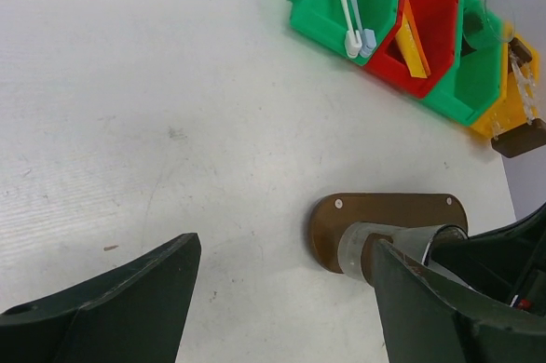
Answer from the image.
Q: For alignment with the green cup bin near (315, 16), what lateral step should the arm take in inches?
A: Right by 0.9 inches.
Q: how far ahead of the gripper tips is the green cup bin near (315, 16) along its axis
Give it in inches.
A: 14.5 inches.
